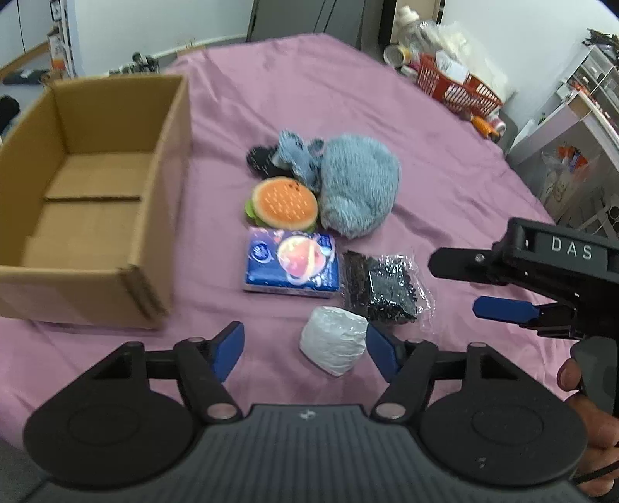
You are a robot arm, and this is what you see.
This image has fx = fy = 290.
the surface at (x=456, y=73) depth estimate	19 inches
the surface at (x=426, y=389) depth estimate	3 inches
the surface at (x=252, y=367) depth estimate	7 inches
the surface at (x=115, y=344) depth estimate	7 inches
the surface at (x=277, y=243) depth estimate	9 inches
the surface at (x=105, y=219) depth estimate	8 inches
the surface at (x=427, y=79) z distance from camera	19 inches
